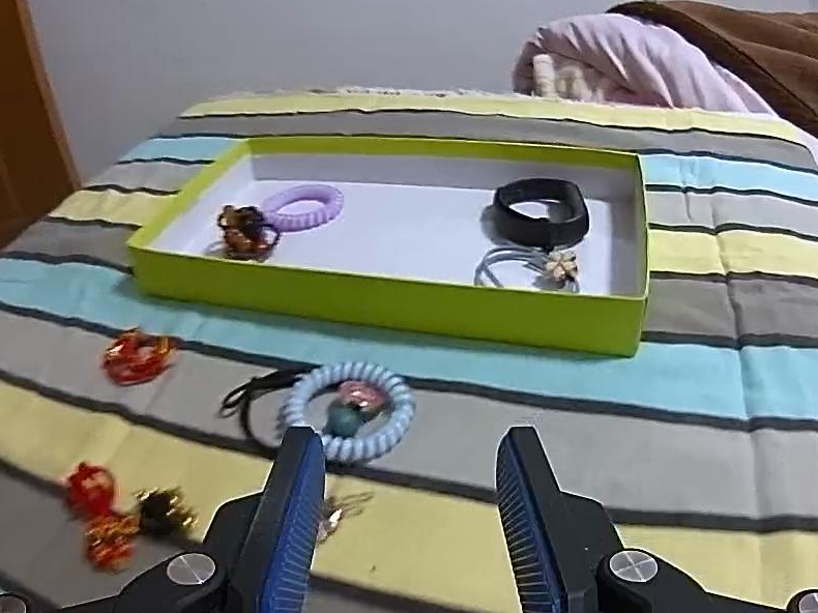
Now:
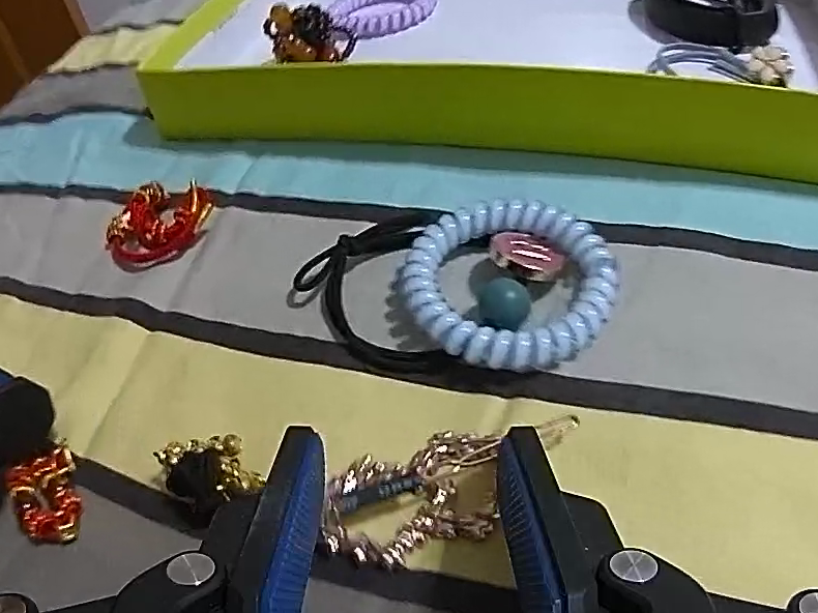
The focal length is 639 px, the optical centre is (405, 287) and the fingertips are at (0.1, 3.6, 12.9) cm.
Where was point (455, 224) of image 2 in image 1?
[320, 374]
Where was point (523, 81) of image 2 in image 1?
[378, 286]
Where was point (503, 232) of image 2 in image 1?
[349, 381]
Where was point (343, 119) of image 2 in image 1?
[264, 299]
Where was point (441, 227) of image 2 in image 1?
[312, 375]
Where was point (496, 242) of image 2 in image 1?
[343, 387]
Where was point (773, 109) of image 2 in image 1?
[535, 305]
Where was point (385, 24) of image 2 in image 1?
[304, 221]
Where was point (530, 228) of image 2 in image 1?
[366, 379]
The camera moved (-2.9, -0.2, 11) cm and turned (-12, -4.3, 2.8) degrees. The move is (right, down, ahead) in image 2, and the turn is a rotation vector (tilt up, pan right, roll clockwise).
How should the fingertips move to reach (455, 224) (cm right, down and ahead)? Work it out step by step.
Same point in image 1: (320, 374)
Lens distortion: small
Without the rotation = (320, 374) rotated by (12, 4.3, -2.8) degrees = (370, 242)
Parallax in x = 370 - 455 = -85 px
Pixels from centre = 370 - 405 = -35 px
Depth = (focal length * move right - pixels from centre * move ahead) / parallax = (639 * (-2.9) - (-35) * 11) / (-85) = (-1853.1 - (-385)) / (-85) = -1468.1 / (-85) = 17.3 cm
Right of the camera = (x - centre x) * depth / focal length = (455 - 405) * 17.3 / 639 = 1.4 cm
Down from the camera = (y - centre y) * depth / focal length = (224 - 287) * 17.3 / 639 = -1.7 cm
From the fingertips = (right, down, depth) - fingertips = (1.4, -1.7, 17.3) - (0.1, 3.6, 12.9) = (1.3, -5.3, 4.4) cm
Between the fingers? no
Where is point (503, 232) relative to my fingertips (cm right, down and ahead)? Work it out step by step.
Same point in image 1: (349, 381)
Lens distortion: small
Without the rotation = (349, 381) rotated by (12, 4.3, -2.8) degrees = (399, 248)
Parallax in x = 399 - 503 = -104 px
Pixels from centre = 399 - 405 = -6 px
Depth = (focal length * move right - pixels from centre * move ahead) / parallax = (639 * (-2.9) - (-6) * 11) / (-104) = (-1853.1 - (-66)) / (-104) = -1787.1 / (-104) = 17.2 cm
Right of the camera = (x - centre x) * depth / focal length = (503 - 405) * 17.2 / 639 = 2.6 cm
Down from the camera = (y - centre y) * depth / focal length = (232 - 287) * 17.2 / 639 = -1.5 cm
From the fingertips = (right, down, depth) - fingertips = (2.6, -1.5, 17.2) - (0.1, 3.6, 12.9) = (2.5, -5.1, 4.3) cm
Between the fingers? no
